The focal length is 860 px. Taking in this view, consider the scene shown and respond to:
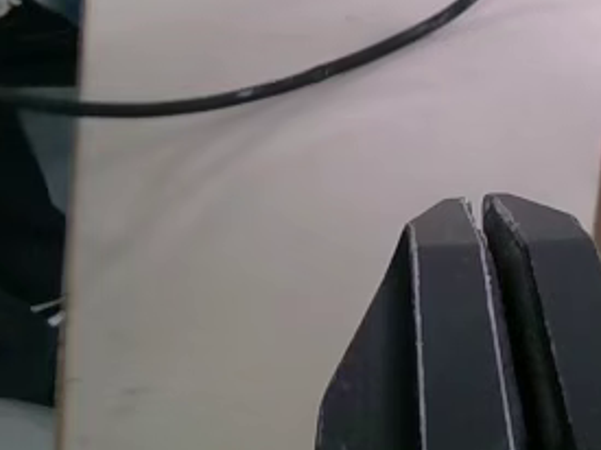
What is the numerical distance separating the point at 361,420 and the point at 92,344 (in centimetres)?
17.5

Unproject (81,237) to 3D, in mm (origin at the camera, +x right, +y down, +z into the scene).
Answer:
(-62, 3, 257)

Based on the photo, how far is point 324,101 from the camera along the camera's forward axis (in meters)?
0.271

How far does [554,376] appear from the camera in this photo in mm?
64

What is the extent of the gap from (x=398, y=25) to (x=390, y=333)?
0.232 m

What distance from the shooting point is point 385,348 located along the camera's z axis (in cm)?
7.0

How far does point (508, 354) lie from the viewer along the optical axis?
0.067m

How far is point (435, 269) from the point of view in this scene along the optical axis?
0.244 feet

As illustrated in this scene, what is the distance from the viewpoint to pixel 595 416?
6.1cm

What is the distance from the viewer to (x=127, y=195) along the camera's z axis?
0.862ft

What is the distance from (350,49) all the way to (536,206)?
0.208 m

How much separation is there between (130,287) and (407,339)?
7.04 inches

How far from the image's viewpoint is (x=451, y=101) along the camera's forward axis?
0.856ft

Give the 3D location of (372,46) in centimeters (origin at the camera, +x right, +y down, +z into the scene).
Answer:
(2.4, -5.9, 28.1)

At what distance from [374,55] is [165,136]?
0.071 meters

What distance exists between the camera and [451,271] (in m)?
0.074

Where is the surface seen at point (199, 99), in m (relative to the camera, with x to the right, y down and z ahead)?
(-0.031, -0.039, 0.275)
